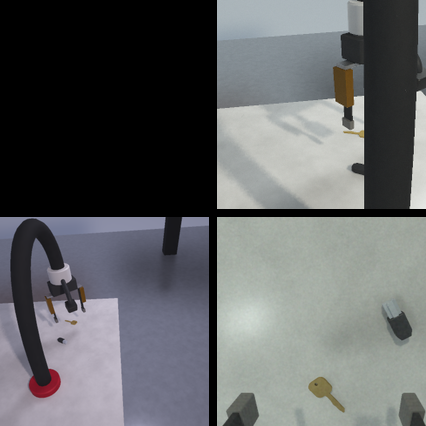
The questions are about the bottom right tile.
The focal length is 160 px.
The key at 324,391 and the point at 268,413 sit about 3.2 in from each other.
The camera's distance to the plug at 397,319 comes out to 5.5 in.
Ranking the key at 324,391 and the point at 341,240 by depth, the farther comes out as the key at 324,391.
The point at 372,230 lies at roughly 5.3 in from the camera.
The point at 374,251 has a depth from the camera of 5.5 in.
